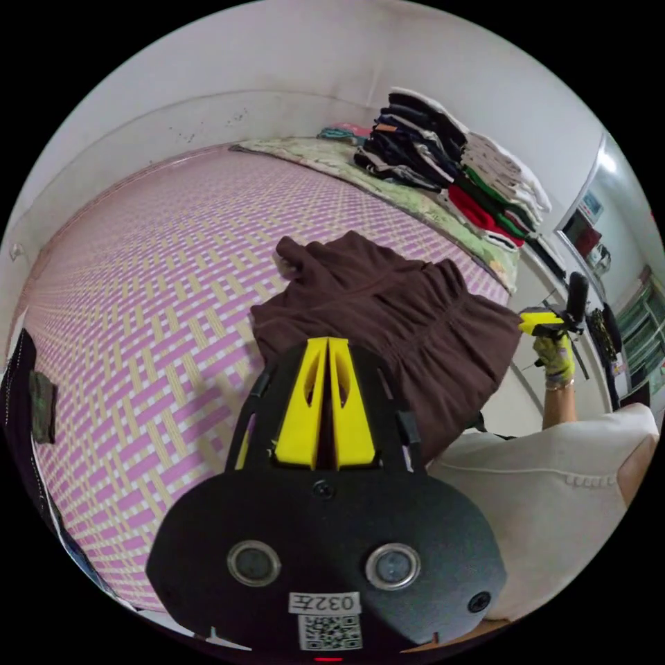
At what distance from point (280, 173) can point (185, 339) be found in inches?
32.75

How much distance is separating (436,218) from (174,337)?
788 millimetres

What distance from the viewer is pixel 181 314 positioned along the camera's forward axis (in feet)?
0.766

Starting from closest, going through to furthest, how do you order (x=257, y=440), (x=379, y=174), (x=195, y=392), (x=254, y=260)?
1. (x=257, y=440)
2. (x=195, y=392)
3. (x=254, y=260)
4. (x=379, y=174)

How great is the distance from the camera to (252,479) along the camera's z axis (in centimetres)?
4.7

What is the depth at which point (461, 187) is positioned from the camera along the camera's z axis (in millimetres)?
501

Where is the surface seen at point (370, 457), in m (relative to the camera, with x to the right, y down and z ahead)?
(0.012, 0.041, 0.061)

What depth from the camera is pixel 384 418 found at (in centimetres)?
7.4

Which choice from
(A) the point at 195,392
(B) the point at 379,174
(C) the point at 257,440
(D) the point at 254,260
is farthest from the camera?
(B) the point at 379,174

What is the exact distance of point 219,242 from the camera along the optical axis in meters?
0.333

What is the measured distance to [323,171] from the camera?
2.307ft

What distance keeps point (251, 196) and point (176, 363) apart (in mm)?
553

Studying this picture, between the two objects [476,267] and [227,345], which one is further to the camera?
[476,267]

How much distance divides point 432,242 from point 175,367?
64.5 centimetres

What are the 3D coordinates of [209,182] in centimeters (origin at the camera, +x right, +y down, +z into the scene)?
(-51.3, -63.6, 53.4)

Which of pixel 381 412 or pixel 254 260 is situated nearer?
pixel 381 412

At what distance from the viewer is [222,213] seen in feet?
1.315

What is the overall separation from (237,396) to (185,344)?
106 millimetres

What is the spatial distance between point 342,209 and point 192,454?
2.058 ft

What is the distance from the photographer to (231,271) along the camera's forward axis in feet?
0.952

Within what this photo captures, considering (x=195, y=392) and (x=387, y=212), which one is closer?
(x=195, y=392)

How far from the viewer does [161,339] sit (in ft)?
0.683

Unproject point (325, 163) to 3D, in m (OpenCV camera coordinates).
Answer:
(-0.052, -0.846, 0.714)
